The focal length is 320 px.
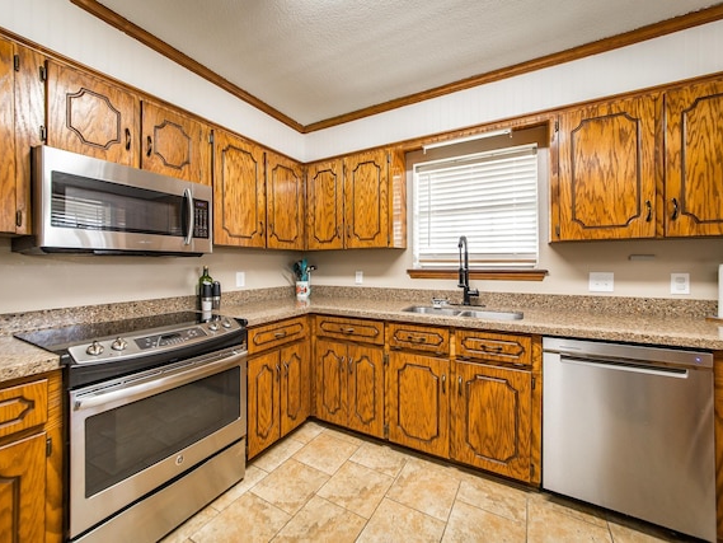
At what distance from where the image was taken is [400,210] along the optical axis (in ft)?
8.61

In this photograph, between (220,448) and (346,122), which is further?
(346,122)

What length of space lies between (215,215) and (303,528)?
6.04 ft

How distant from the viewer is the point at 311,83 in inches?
94.5

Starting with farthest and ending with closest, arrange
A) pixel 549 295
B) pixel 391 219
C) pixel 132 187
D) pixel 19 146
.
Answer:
pixel 391 219
pixel 549 295
pixel 132 187
pixel 19 146

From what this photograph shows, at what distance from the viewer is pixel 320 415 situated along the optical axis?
2.45 metres

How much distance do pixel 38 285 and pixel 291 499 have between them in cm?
168

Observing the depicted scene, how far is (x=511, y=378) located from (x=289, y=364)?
4.66 feet

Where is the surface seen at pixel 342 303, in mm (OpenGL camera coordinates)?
(-148, -256, -2612)

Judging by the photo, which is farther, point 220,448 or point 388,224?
point 388,224

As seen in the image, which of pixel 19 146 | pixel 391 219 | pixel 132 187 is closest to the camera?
pixel 19 146

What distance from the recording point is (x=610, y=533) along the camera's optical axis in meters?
1.47

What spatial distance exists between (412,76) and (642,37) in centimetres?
133

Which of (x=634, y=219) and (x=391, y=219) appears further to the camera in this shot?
(x=391, y=219)

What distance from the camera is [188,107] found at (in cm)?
216

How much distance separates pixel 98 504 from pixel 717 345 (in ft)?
8.47

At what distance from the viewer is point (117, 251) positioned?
64.1 inches

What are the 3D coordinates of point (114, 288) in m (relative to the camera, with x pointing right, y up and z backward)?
(-1.42, -0.10, -1.91)

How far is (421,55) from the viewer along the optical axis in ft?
6.79

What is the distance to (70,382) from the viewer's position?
48.4 inches

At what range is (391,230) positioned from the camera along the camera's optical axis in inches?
100

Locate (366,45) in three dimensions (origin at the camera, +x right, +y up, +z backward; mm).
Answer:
(35, 1377, -1971)

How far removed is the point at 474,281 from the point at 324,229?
4.32 ft
